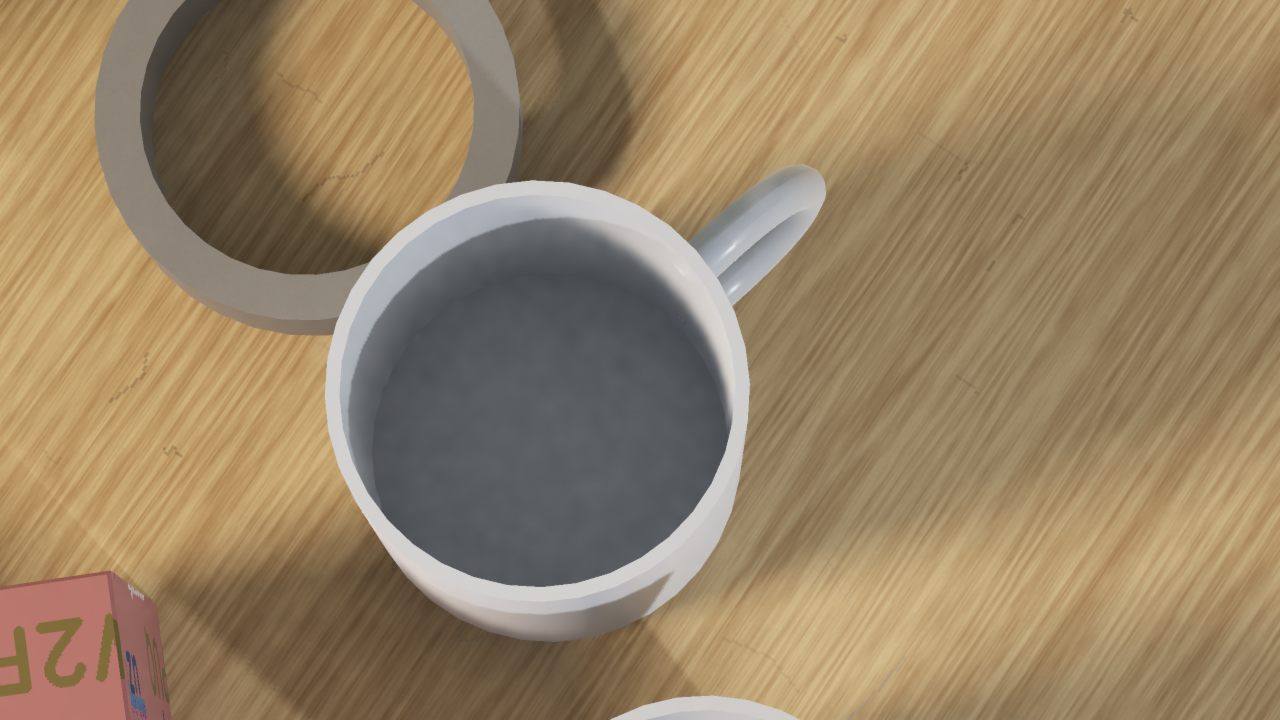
The depth at the mug near (554, 397) is 1011 mm.
Along the camera's viewing axis, the spot at pixel (643, 216) is 913 mm out.
From the lens, the spot at pixel (515, 123) is about 1000 mm away.
Relative to the camera, the spot at pixel (21, 657) sits at a depth of 922 mm.
Along the camera's viewing axis, the spot at pixel (658, 164) is 1023 mm out.
The camera is separated from the spot at pixel (449, 328) by 1014 mm.
The distance separating the mug near (554, 397) and the spot at pixel (658, 164) is roughly 60 mm.
